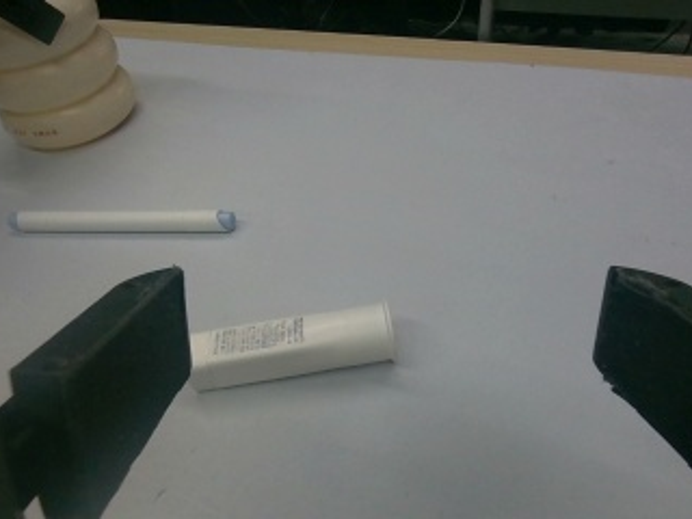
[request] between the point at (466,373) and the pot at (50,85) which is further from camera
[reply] pot at (50,85)
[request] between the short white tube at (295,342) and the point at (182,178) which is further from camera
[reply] point at (182,178)
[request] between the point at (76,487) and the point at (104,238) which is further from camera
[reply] point at (104,238)
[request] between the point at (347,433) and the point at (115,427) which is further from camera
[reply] point at (347,433)
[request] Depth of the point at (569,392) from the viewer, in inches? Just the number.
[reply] 7.3
